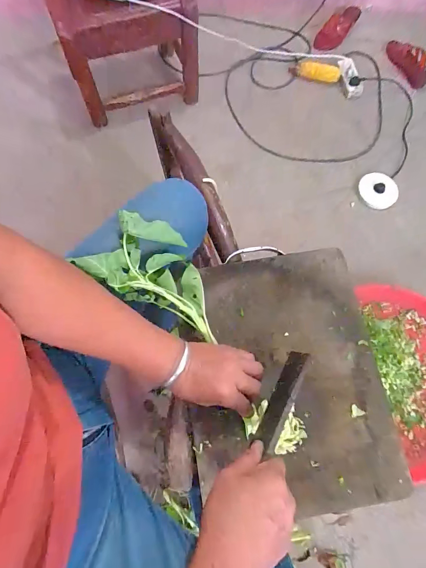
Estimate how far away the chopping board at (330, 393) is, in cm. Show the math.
Edges: (303, 251), (303, 518)
Real size ≈ 38.9 cm
Apparent size = 518 − 251 = 267 px
Focal length ≈ 310 px
Distance from the camera = focal length × real size / apparent size = 310 × 38.9 / 267 = 45.2 cm
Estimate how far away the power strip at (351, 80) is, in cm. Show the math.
Edges: (343, 56), (355, 97)
Real size ≈ 15.6 cm
Apparent size = √((355 − 343)² + (97 − 56)²) = 43 px
Distance from the camera = focal length × real size / apparent size = 310 × 15.6 / 43 = 112.5 cm
